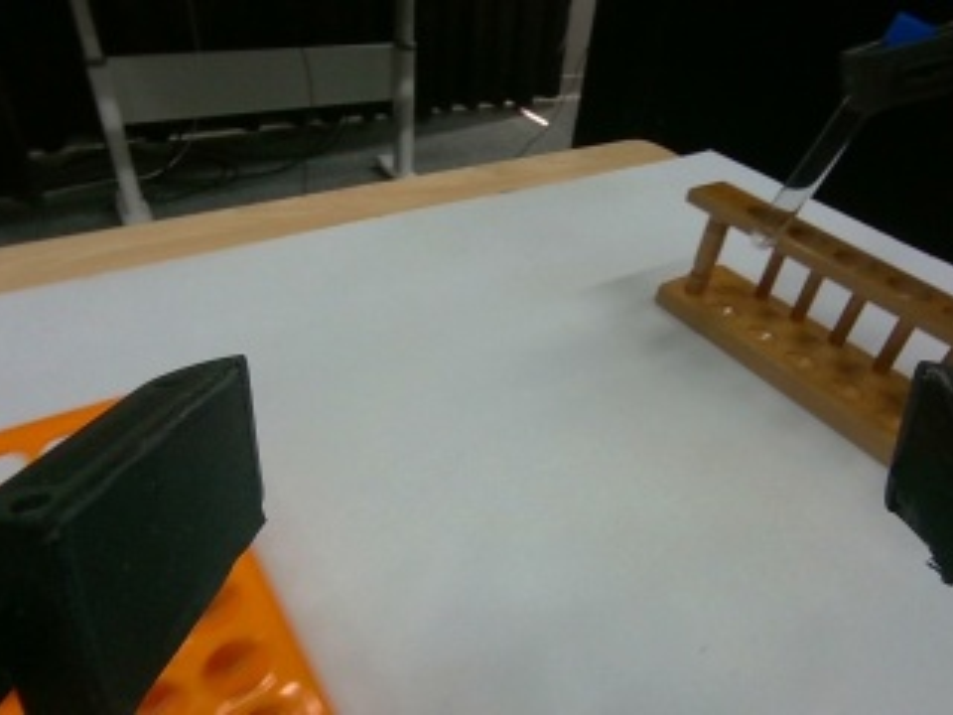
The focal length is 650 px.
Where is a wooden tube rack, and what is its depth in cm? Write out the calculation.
Position in the image: (844, 379)
Opposite edges: (849, 439), (925, 285)
Size in pixels = sqrt((925 - 849)^2 + (439 - 285)^2) = 172 px
True size ≈ 9.1 cm
Depth = focal length * true size / size in pixels = 650 * 9.1 / 172 = 34.4 cm
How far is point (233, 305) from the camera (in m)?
0.393
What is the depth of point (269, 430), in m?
0.318
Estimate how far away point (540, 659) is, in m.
0.243
